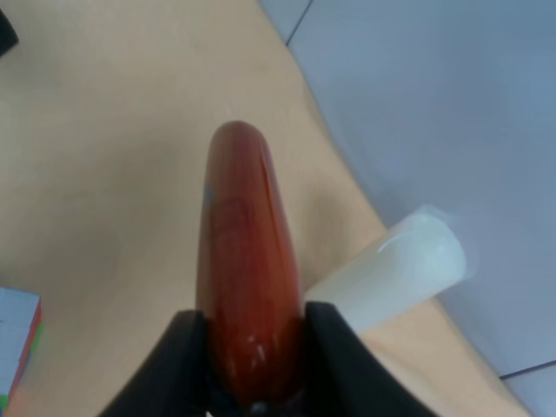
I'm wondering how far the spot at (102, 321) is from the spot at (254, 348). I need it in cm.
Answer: around 26.9 cm
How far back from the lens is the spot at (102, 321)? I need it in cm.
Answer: around 34.4 cm
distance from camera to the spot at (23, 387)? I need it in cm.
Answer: around 31.1 cm
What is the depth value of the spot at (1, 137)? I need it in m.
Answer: around 0.368 m
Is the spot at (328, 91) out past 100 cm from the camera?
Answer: no
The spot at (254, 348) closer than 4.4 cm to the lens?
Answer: no
